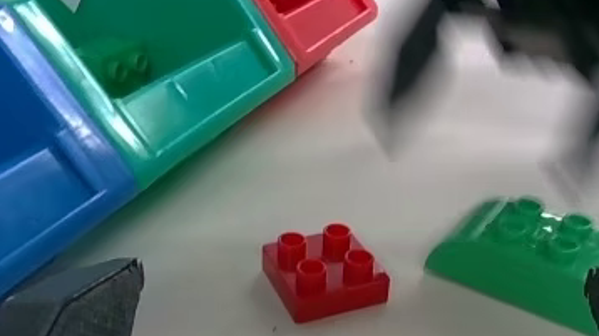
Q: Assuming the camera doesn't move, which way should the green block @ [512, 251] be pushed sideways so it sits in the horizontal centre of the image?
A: Left.
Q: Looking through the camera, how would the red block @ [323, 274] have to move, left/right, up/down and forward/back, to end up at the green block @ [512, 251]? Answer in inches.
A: 2.3 in to the right; 0.3 in up; 0.3 in forward.
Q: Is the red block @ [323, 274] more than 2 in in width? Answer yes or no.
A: No.
